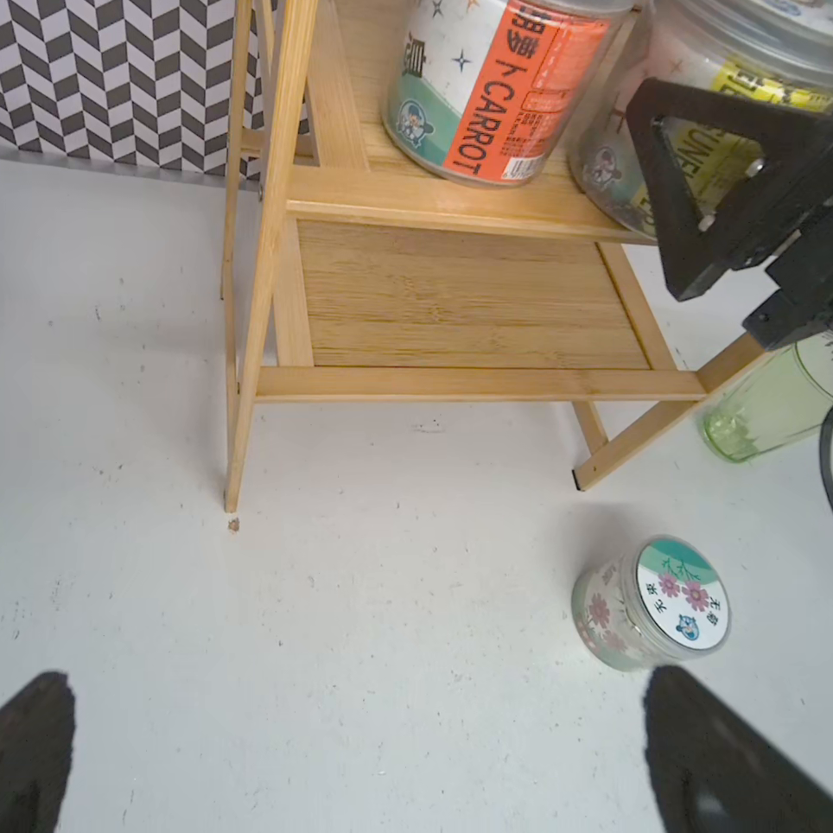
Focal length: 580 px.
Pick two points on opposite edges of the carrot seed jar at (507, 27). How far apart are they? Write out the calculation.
True size ≈ 7.1 cm
Opposite edges: (414, 3), (601, 53)
Apparent size = √((601 − 414)² + (53 − 3)²) = 194 px
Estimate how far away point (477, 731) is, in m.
0.427
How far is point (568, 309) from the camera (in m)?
0.426
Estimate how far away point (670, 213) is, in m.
0.222
